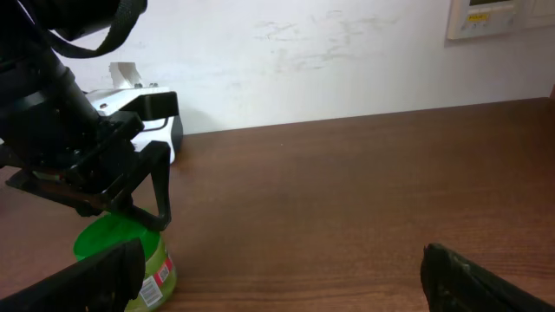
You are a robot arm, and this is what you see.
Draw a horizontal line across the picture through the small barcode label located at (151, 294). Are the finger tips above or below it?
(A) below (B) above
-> B
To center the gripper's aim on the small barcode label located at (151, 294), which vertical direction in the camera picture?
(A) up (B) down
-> B
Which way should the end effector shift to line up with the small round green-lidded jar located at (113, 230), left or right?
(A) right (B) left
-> B
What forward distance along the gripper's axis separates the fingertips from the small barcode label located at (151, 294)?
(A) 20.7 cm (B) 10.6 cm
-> B
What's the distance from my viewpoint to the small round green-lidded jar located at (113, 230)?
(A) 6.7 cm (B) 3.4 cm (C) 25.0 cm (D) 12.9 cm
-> C
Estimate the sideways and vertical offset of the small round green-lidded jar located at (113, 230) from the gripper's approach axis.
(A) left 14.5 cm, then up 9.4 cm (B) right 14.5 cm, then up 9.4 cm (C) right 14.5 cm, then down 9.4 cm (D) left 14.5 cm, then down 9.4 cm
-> D
